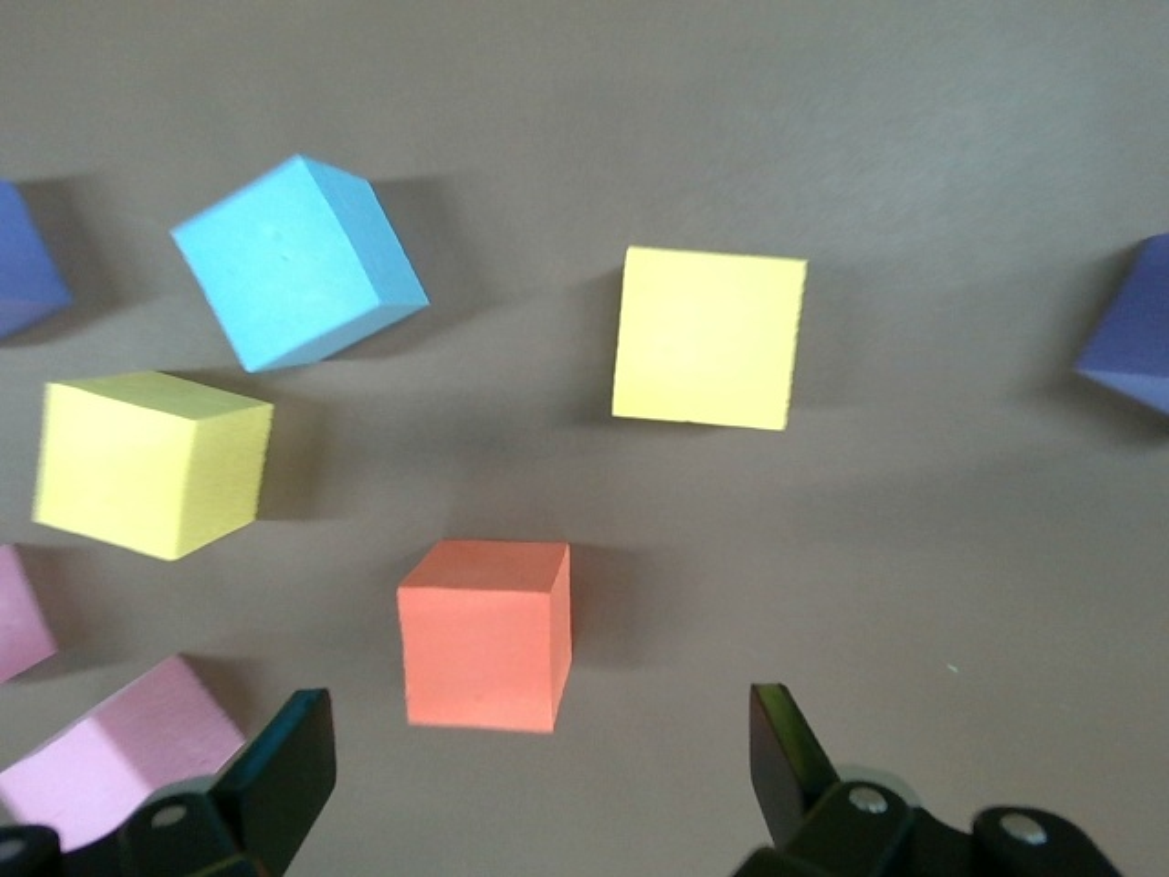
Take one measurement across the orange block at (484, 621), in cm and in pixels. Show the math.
Actual size ≈ 8.0 cm
Edges: (484, 541), (484, 728)
Apparent size = 728 − 541 = 187 px
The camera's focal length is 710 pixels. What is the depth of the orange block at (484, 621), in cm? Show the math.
Depth = focal length × actual size ÷ apparent size = 710 × 8.0 ÷ 187 = 30.4 cm
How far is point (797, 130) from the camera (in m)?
0.290
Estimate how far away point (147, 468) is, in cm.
27.8
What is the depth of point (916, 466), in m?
0.310
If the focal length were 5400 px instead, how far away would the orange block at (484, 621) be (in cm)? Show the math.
Depth = focal length × actual size ÷ apparent size = 5400 × 8.0 ÷ 187 = 231.0 cm
